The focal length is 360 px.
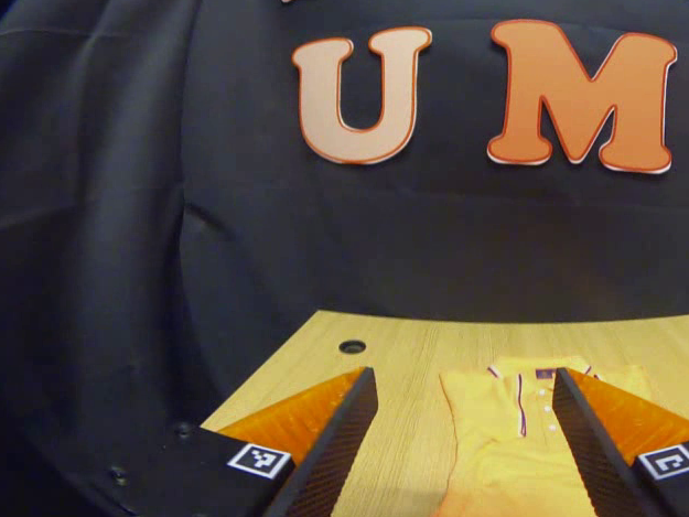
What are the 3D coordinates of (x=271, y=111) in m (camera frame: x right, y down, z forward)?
(-0.174, -0.335, 0.681)

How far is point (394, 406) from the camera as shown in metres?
0.510

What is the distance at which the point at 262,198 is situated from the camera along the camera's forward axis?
2.458 ft

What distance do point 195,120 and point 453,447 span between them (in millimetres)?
878

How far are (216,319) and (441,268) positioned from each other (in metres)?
0.604

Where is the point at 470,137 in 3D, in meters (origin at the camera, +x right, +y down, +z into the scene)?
(0.220, -0.252, 0.576)

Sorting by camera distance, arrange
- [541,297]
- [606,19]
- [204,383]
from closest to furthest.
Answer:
[606,19]
[541,297]
[204,383]

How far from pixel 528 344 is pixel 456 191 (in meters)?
0.374

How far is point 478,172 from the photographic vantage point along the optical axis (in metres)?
0.596

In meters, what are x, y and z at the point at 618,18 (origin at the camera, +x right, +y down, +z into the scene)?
(0.463, -0.517, 0.354)

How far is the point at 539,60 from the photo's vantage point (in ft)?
1.497

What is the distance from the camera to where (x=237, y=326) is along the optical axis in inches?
34.94

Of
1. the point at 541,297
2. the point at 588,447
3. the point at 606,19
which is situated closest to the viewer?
the point at 588,447

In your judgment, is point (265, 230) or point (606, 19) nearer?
point (606, 19)

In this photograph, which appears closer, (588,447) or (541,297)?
(588,447)

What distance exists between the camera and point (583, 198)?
0.540 m

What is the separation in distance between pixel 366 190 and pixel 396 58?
0.973ft

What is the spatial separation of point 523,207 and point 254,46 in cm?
70.7

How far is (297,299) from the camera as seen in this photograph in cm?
81.4

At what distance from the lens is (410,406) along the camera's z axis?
1.659 feet

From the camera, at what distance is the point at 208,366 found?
0.964 meters

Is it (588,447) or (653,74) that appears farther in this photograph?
(653,74)

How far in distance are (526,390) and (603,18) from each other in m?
0.791
